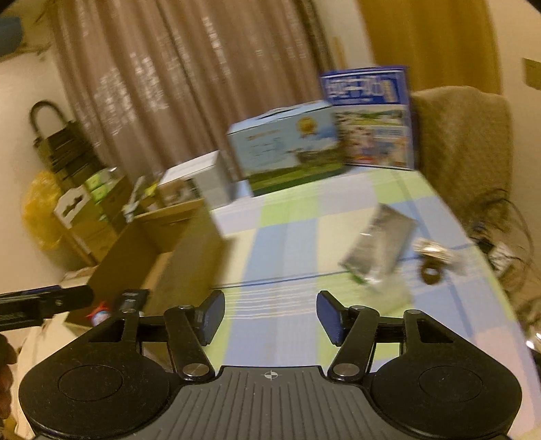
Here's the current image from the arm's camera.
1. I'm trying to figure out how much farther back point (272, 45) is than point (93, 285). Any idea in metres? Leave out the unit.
0.820
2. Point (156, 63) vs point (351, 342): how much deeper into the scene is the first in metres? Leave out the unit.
1.237
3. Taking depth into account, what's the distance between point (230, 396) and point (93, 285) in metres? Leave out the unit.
0.512
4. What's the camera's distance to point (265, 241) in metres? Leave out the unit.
0.561
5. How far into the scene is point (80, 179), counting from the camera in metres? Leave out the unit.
1.523
